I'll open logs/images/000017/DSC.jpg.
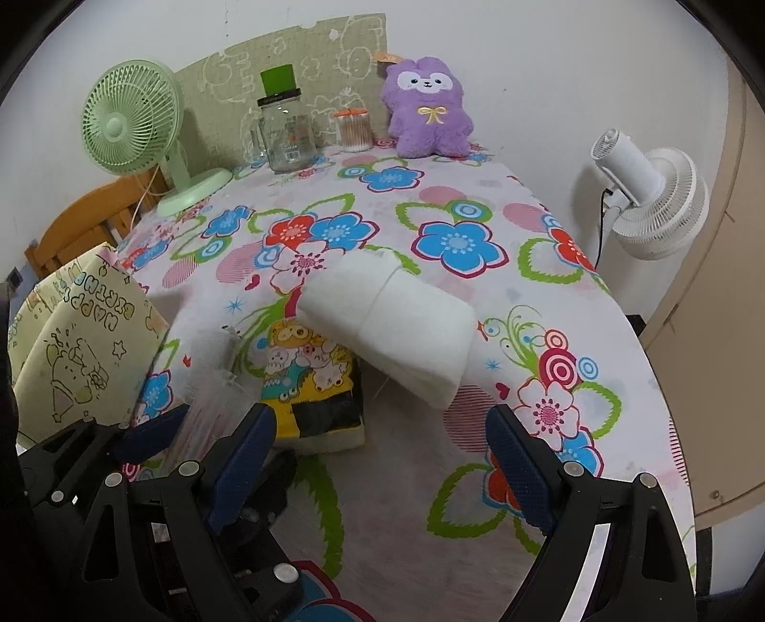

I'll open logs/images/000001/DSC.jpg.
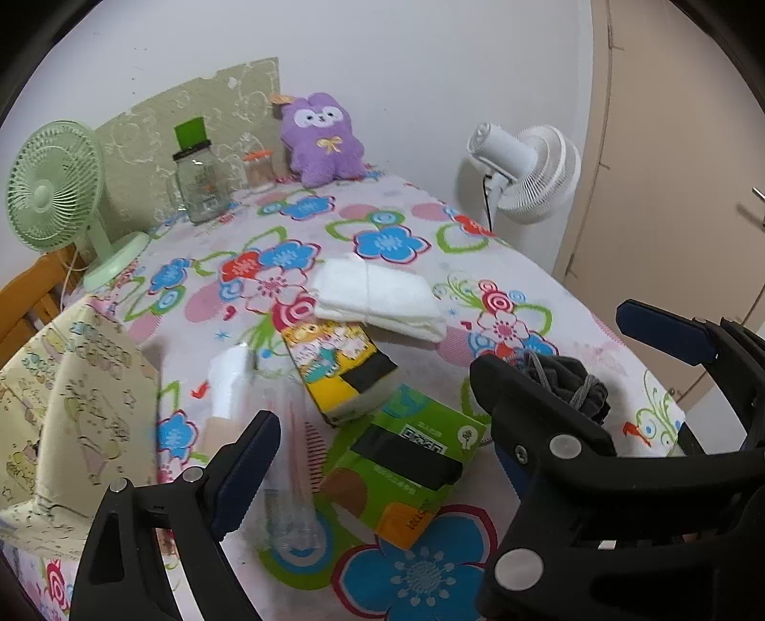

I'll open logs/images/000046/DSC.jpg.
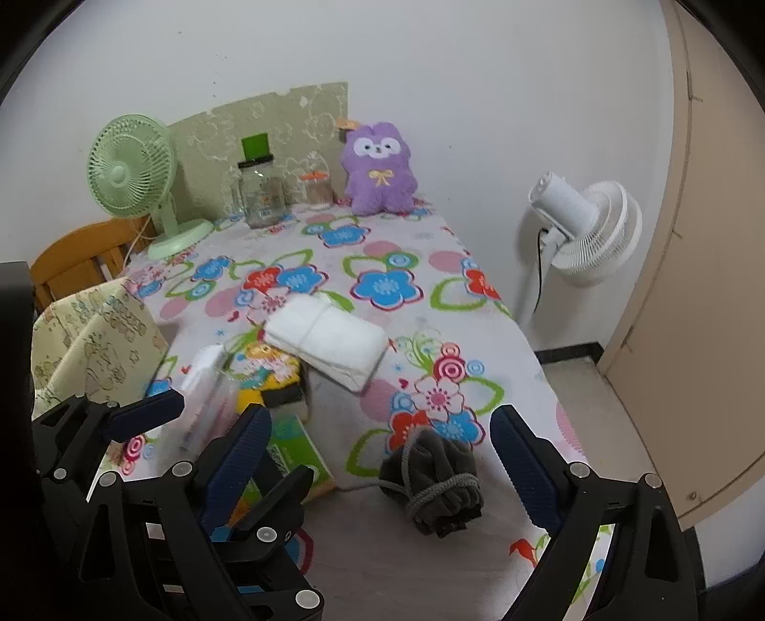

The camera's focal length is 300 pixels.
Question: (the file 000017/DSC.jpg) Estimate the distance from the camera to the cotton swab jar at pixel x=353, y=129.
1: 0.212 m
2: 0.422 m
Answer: 2

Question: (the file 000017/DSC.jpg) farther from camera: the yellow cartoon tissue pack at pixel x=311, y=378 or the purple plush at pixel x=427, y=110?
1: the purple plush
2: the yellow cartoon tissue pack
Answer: 1

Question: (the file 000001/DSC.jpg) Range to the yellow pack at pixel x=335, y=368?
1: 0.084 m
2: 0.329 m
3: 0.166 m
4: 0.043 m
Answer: 3

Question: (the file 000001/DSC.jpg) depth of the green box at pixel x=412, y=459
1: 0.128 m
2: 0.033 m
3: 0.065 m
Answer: 1

